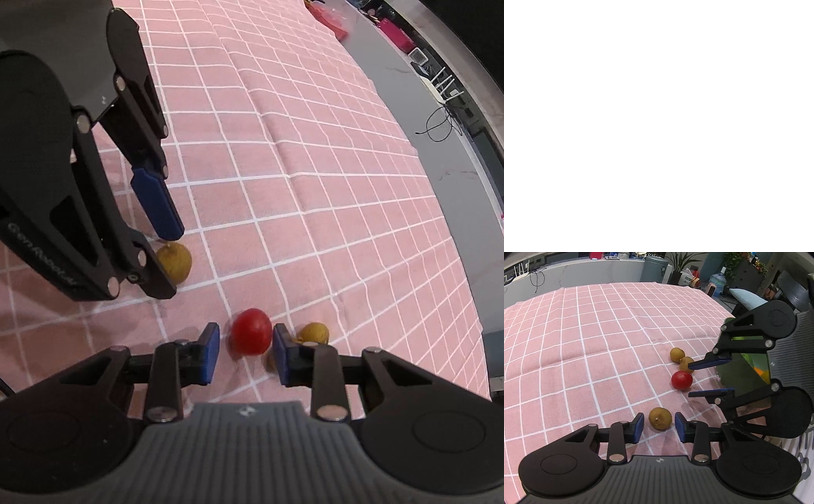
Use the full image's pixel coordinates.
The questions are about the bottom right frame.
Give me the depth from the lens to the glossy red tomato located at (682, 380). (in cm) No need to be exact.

Looks like 19cm.

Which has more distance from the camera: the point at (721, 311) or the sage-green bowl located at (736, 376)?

The point at (721, 311) lies farther out.

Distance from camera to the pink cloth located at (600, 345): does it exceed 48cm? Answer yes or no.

no

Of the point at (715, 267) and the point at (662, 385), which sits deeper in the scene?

It would be the point at (715, 267).

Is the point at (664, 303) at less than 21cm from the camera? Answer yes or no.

no

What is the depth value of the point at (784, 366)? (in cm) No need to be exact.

It's 9cm away.

